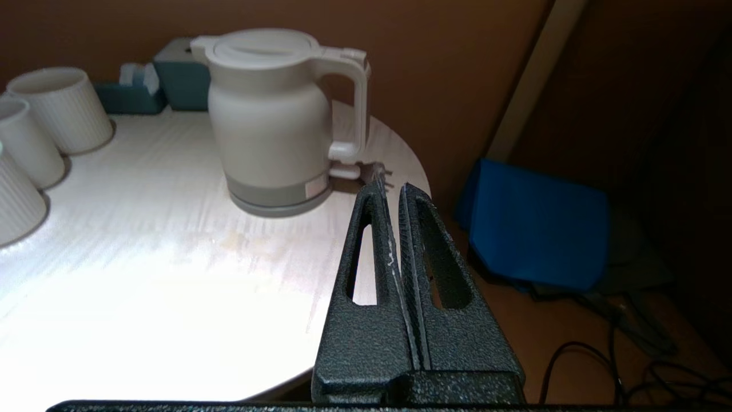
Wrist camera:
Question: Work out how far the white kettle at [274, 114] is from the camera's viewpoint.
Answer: ~34.4 centimetres

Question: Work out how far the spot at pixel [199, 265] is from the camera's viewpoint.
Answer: ~36.2 centimetres

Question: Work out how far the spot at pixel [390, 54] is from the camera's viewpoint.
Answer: ~68.1 centimetres

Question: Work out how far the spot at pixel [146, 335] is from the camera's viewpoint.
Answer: ~31.8 centimetres

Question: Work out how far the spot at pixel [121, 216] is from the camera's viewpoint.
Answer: ~40.8 centimetres

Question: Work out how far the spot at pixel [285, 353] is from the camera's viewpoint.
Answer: ~31.0 centimetres

